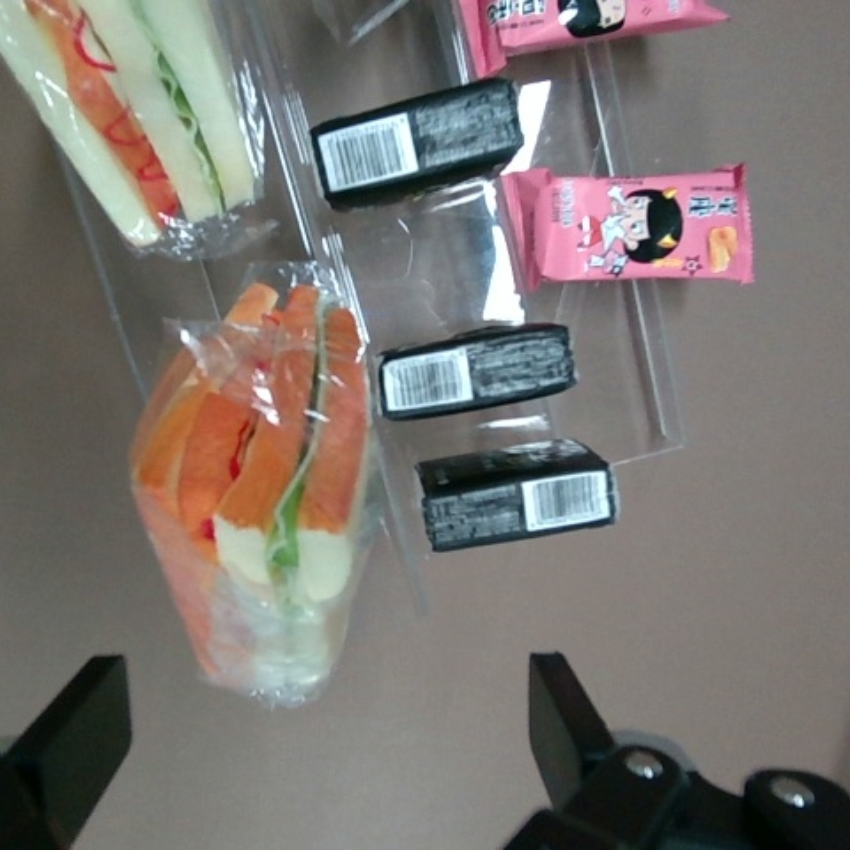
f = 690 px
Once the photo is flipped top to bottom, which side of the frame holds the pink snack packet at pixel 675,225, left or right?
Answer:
right
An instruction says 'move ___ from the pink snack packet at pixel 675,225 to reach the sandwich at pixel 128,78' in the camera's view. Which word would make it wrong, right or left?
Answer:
right
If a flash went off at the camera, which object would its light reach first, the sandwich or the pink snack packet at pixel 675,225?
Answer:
the sandwich
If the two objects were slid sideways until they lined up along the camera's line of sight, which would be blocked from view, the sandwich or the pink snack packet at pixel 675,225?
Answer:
the pink snack packet
